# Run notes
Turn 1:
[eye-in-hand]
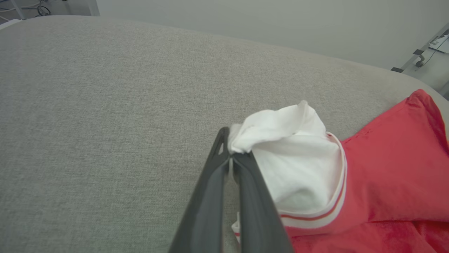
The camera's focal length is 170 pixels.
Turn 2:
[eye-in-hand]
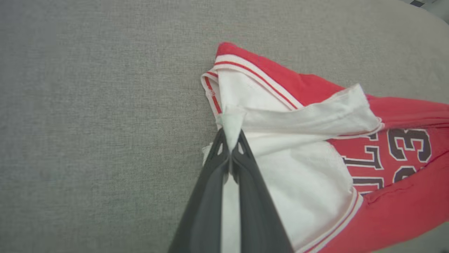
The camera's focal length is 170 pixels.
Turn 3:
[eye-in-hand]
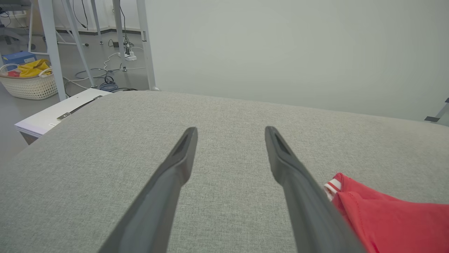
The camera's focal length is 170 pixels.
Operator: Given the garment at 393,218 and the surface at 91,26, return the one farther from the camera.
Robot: The surface at 91,26
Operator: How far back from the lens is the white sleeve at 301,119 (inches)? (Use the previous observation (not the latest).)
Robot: 5.5 inches
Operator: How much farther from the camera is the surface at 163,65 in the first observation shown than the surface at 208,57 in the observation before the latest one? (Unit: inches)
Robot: 2.5 inches
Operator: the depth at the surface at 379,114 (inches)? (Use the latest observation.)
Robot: 26.7 inches
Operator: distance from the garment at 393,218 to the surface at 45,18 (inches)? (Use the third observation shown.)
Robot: 49.9 inches
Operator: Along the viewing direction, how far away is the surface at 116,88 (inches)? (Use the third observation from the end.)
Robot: 7.9 inches
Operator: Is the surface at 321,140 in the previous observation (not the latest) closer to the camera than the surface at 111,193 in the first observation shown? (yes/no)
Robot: No
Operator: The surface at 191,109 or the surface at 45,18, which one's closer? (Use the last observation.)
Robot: The surface at 191,109
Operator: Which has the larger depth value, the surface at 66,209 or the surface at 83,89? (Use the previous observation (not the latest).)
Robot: The surface at 83,89
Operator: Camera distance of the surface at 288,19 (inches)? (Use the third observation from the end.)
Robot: 21.8 inches
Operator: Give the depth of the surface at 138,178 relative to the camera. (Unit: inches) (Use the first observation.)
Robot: 5.8 inches
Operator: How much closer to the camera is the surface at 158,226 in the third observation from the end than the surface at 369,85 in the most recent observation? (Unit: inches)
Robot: 19.1 inches
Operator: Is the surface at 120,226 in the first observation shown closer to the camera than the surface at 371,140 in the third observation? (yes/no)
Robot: Yes
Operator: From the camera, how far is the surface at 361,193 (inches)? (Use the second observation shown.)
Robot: 6.7 inches
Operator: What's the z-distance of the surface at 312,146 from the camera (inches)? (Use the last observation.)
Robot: 12.0 inches
